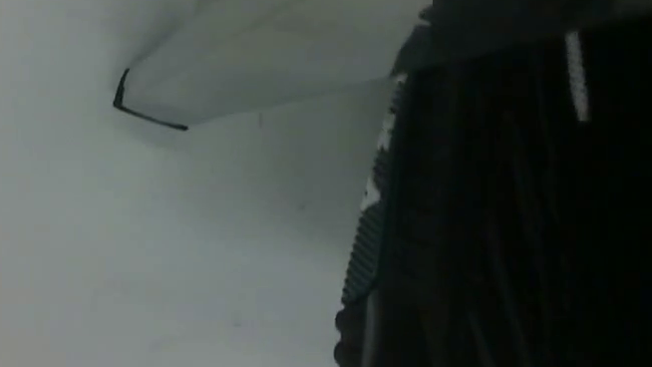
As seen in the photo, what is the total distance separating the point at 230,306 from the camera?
265 millimetres

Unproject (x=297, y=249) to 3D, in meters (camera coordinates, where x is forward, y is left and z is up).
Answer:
(0.273, 0.009, -0.020)

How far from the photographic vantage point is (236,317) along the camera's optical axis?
0.266 meters

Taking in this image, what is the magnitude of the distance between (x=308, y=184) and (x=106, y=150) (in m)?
0.062

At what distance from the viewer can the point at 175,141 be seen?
25.9cm

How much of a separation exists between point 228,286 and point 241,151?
1.58 inches

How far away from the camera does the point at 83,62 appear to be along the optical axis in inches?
9.82

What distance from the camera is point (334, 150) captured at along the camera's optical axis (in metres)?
0.277

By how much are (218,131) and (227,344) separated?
0.205 feet

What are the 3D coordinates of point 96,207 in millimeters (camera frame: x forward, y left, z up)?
(251, 65, -7)

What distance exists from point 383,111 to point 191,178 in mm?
65

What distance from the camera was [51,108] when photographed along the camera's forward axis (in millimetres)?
246

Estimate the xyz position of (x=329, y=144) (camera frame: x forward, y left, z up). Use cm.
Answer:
(27.6, -0.1, 1.2)

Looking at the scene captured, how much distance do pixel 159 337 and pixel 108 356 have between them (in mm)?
15

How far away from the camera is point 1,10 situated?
0.241 m

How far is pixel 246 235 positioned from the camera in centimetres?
26.7

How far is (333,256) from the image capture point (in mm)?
277
